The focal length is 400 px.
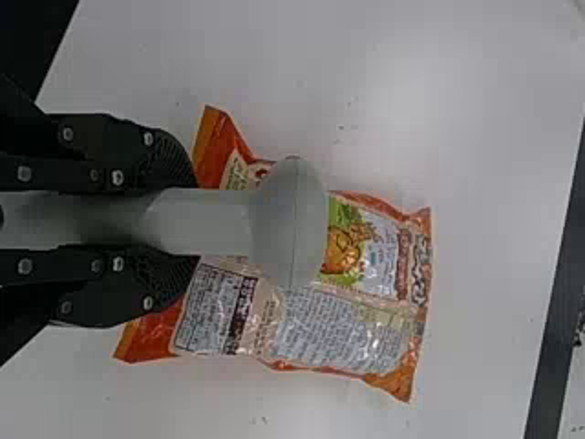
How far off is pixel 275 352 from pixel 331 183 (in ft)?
0.495

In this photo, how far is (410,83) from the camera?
391mm

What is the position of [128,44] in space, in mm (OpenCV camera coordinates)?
(-110, -118, 274)

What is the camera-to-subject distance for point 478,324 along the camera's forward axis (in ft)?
1.452

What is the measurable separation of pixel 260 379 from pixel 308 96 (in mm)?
238

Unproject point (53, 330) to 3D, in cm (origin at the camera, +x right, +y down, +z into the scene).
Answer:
(-15.0, 7.0, 26.0)

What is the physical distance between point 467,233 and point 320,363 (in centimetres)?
24.1

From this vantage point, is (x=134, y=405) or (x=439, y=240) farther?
(x=439, y=240)

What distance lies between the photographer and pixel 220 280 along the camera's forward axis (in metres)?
0.255

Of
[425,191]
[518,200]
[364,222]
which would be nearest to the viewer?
[364,222]

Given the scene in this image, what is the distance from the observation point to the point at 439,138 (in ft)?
1.350

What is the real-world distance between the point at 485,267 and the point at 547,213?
0.144 m

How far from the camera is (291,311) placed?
273mm

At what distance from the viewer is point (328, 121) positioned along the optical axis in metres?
0.348

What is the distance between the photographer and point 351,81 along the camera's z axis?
1.177ft

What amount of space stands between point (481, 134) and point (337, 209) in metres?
0.258

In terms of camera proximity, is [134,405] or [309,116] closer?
[134,405]

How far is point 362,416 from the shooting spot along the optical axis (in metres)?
0.369

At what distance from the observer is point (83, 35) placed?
26.2cm

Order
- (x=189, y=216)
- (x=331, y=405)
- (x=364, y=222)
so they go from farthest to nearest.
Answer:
(x=331, y=405)
(x=364, y=222)
(x=189, y=216)

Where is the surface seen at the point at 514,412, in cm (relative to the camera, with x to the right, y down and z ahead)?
(27.9, 24.3, 47.7)

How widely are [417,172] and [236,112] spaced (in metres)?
0.195

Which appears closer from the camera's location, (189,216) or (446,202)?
(189,216)
